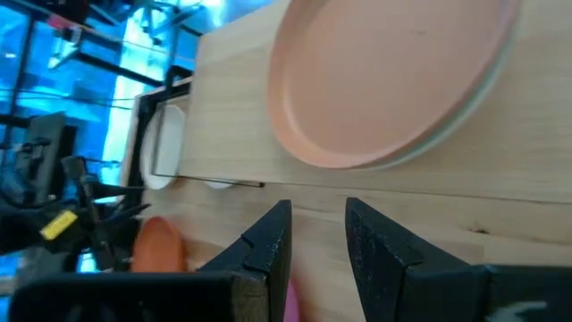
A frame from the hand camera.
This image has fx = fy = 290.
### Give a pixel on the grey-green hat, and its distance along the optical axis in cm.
I can't find the grey-green hat in this picture.

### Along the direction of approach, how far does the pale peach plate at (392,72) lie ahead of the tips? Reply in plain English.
Projected onto the approach axis, the distance from the fingertips to the pale peach plate at (392,72) comes to 12.6 cm.

